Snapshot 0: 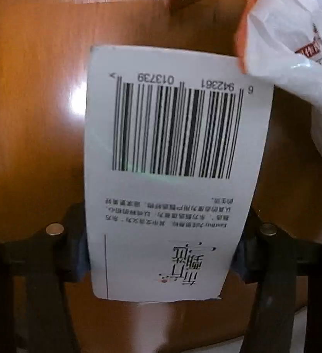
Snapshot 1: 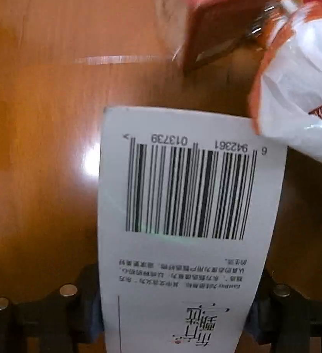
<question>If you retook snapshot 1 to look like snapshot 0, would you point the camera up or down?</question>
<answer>down</answer>
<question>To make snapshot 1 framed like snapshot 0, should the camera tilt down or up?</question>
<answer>down</answer>
